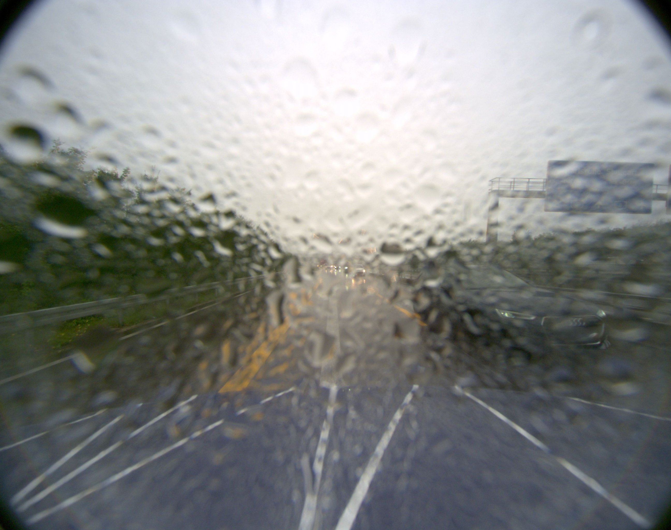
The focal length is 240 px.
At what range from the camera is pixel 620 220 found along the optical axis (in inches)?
800

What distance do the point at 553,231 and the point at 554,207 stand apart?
30.8 m

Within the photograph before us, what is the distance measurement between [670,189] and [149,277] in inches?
1574

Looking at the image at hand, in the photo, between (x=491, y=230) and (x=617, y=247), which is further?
(x=617, y=247)

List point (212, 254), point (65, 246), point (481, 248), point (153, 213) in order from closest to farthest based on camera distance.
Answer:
1. point (65, 246)
2. point (153, 213)
3. point (212, 254)
4. point (481, 248)

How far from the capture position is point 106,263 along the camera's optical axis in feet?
32.2

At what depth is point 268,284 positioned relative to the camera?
23.2 m

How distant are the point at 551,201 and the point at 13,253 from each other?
102 ft

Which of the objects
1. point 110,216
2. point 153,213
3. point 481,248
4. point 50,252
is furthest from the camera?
point 481,248

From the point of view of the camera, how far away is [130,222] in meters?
12.4

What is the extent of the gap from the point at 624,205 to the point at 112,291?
119 feet

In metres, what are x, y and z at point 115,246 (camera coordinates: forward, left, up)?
(10.59, 9.95, 0.94)

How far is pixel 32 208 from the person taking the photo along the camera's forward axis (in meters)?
7.54

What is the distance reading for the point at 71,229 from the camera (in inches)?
331

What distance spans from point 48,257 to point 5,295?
180 cm

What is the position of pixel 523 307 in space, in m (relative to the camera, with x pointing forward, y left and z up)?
(4.28, -3.39, -0.73)

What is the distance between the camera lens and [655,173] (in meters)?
19.3

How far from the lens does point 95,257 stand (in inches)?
369

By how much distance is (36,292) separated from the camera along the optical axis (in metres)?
7.52

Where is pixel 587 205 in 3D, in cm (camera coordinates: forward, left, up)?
(2009, -2140, 529)

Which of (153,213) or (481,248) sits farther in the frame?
(481,248)

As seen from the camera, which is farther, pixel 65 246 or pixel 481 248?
pixel 481 248

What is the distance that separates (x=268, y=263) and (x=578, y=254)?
2048 inches
